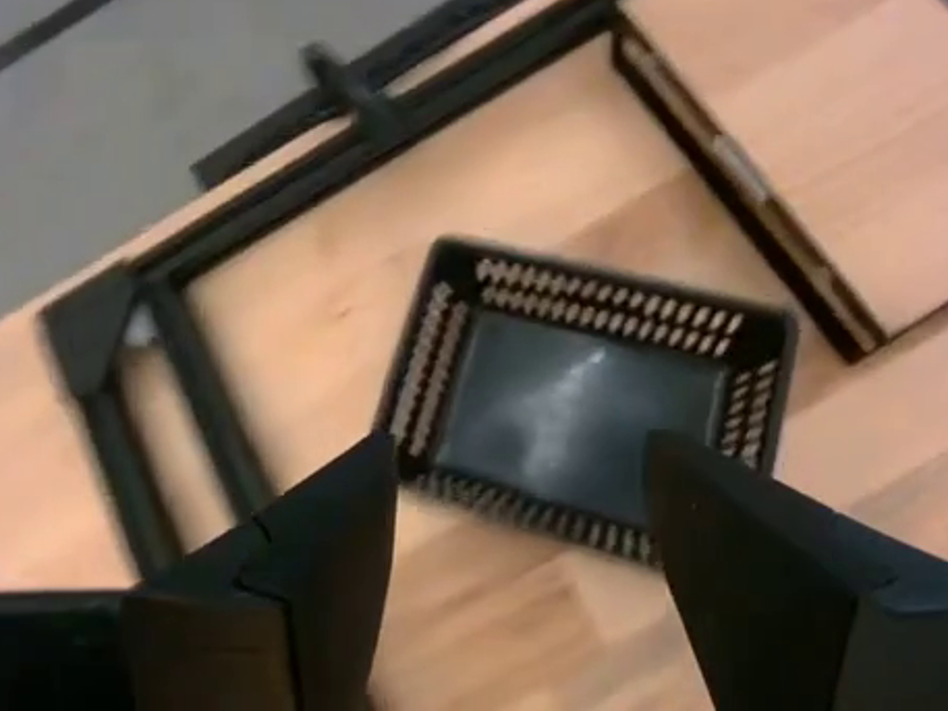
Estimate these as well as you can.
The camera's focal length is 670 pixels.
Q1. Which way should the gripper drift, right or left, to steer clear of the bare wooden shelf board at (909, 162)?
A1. Left

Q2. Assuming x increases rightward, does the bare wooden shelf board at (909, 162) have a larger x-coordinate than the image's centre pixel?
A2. Yes

